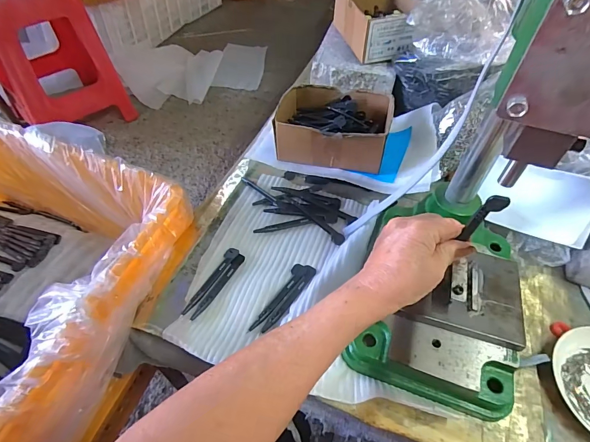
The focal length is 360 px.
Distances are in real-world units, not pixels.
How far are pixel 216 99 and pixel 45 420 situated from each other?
1.35 metres

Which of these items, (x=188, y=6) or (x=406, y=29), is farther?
(x=188, y=6)

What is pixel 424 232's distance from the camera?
302 mm

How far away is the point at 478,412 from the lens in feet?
1.09

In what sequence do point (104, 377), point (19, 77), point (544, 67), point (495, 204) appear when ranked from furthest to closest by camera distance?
point (19, 77) → point (104, 377) → point (495, 204) → point (544, 67)

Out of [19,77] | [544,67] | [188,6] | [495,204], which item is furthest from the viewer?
[188,6]

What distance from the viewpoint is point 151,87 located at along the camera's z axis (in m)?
1.42

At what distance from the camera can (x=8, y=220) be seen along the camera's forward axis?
2.017 feet

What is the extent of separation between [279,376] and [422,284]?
14.0 cm

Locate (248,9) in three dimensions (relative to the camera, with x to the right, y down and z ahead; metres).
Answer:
(-0.264, -1.199, 2.042)

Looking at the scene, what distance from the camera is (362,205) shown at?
1.657 feet

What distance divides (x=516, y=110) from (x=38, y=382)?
42.5cm

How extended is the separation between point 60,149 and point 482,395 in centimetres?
56.6

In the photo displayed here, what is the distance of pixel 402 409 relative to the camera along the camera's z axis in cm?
33.8

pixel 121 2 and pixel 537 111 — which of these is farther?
pixel 121 2

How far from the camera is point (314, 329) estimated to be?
28.0cm

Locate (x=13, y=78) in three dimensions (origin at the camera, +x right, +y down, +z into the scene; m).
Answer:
(-0.806, -0.407, 1.033)

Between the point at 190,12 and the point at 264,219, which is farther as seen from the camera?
the point at 190,12

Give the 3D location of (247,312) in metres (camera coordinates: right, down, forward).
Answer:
(-0.052, 0.100, 0.395)

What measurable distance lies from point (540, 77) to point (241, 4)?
7.163ft

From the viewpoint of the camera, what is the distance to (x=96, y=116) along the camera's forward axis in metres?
1.37

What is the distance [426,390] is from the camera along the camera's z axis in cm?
34.0

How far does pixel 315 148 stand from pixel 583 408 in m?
0.41
